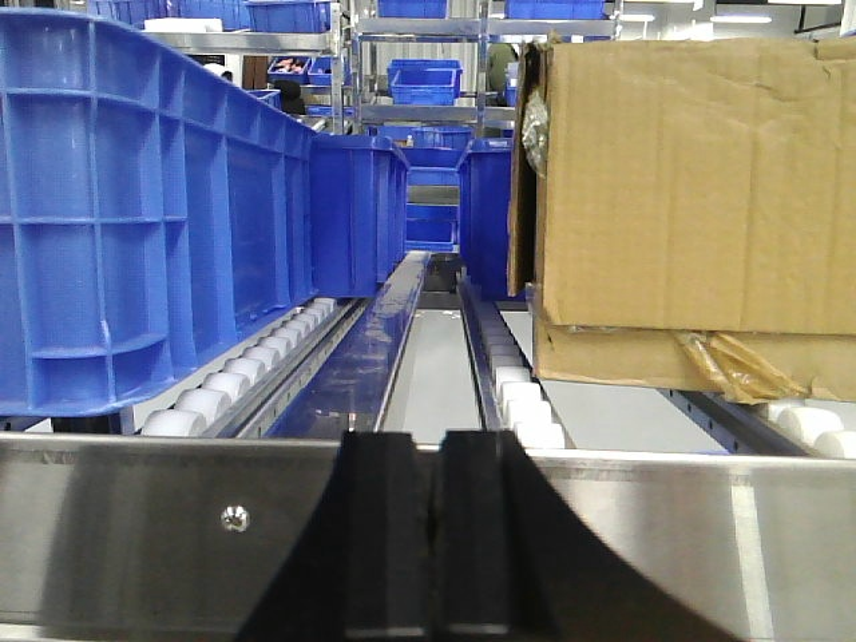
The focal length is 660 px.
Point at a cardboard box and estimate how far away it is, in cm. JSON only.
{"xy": [685, 224], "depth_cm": 36.5}
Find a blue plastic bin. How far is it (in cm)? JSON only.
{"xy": [357, 170], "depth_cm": 72.4}
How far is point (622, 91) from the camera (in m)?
0.36
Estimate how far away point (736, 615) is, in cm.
23.5
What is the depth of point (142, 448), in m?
0.22
